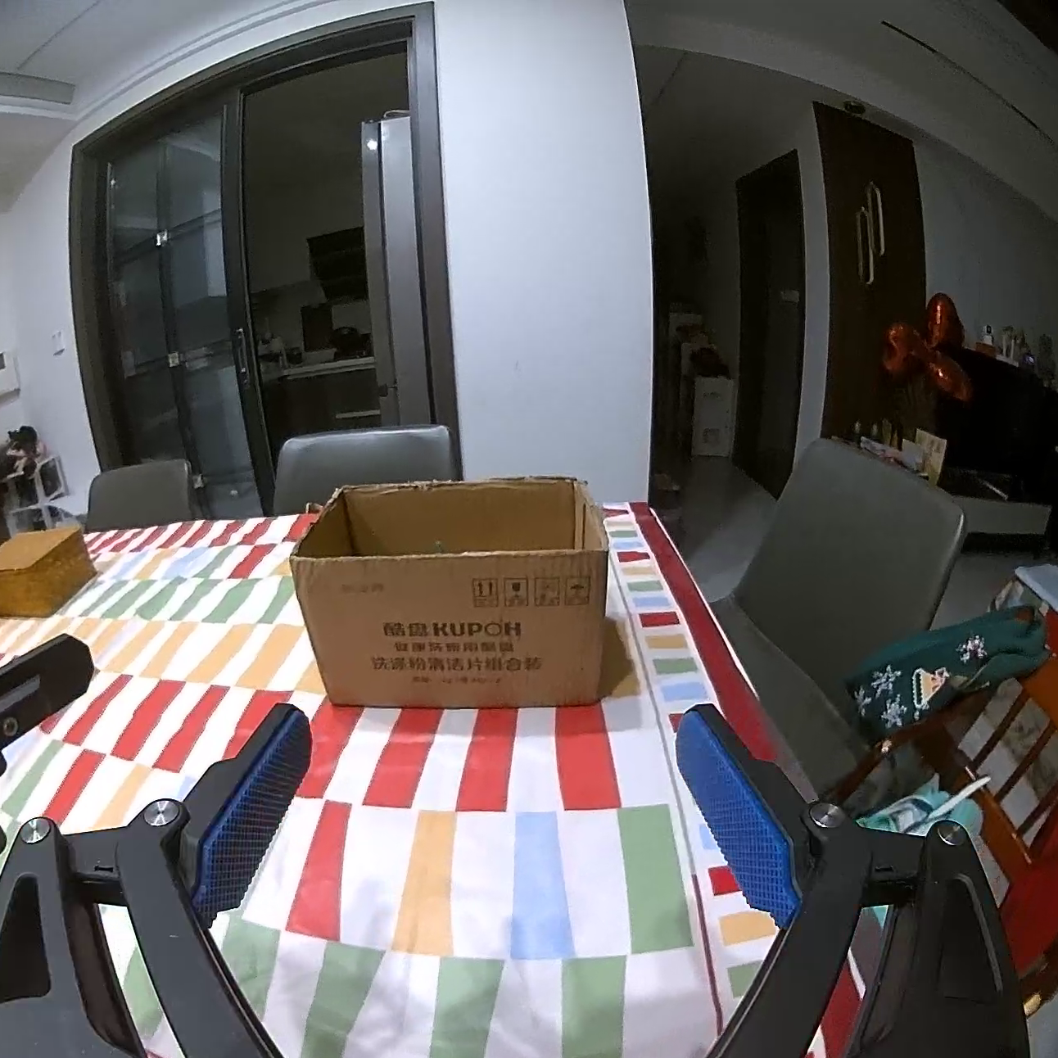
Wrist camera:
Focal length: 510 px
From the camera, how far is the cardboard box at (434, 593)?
The cardboard box at (434, 593) sits 35.3 cm from the camera.
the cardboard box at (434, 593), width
The width across the cardboard box at (434, 593) works out to 22.7 cm.
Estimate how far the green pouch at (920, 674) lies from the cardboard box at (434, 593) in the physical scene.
Between the cardboard box at (434, 593) and the green pouch at (920, 674), the distance is 54.8 cm.
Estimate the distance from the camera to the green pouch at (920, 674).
The estimated depth of the green pouch at (920, 674) from the camera is 41.7 cm.
